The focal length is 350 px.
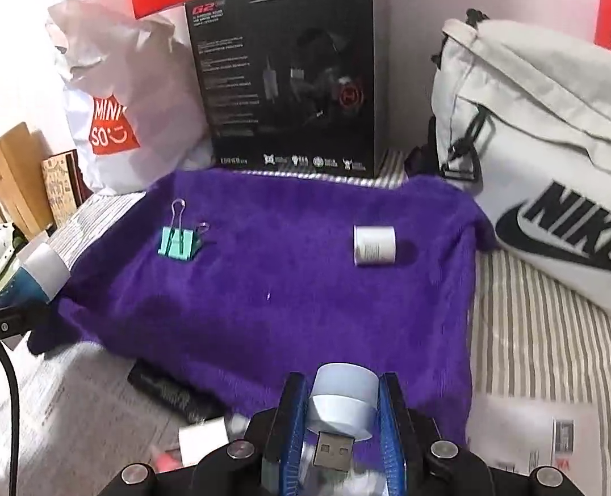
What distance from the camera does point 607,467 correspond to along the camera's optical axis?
11.9 centimetres

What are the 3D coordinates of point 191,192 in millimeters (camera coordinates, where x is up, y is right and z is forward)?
(65, -129, 377)

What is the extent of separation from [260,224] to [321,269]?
0.296 feet

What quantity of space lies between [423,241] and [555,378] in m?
0.152

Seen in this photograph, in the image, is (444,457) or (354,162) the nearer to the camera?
(444,457)

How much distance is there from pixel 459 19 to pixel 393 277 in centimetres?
31.3

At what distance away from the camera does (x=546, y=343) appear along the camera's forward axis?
0.655 feet

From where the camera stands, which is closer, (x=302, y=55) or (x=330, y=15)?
(x=330, y=15)

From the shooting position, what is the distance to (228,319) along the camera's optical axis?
25.1 centimetres

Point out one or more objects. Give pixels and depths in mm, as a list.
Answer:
- small white roll (375, 245): 260 mm
- teal binder clip (176, 242): 314 mm
- small pale-blue USB light (339, 404): 97 mm
- white charger (201, 439): 162 mm
- black bar (171, 390): 201 mm
- Nike bag (601, 191): 174 mm

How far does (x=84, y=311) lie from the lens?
0.233 metres

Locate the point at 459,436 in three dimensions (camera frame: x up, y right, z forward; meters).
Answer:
(-0.091, 0.074, 0.140)

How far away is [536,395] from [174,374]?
0.765 ft

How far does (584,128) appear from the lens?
0.191 metres

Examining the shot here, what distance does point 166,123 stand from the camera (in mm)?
386

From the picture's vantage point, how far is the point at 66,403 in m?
0.211

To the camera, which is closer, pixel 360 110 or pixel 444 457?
pixel 444 457

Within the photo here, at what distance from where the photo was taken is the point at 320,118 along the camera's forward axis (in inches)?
14.25
